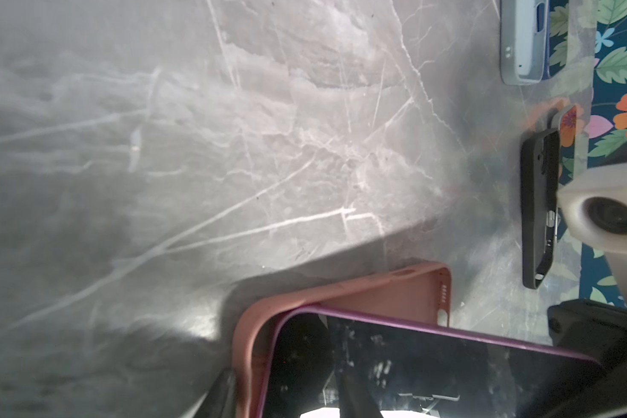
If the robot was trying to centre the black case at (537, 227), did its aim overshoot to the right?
no
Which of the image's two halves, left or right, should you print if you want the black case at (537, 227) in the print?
right
